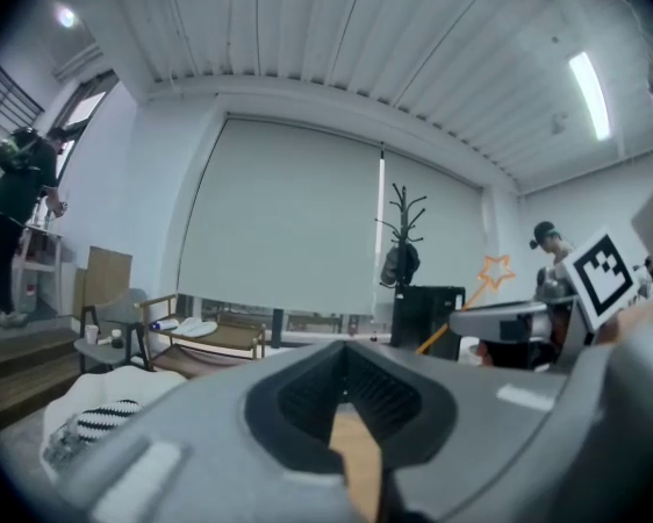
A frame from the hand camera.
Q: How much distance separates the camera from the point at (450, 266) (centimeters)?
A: around 165.1 centimeters
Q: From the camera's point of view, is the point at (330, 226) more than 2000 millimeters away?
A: no
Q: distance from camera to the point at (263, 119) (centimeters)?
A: around 137.8 centimeters
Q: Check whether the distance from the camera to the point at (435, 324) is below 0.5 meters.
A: no
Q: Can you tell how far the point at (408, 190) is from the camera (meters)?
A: around 1.610 meters
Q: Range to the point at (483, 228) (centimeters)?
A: around 182.5 centimeters
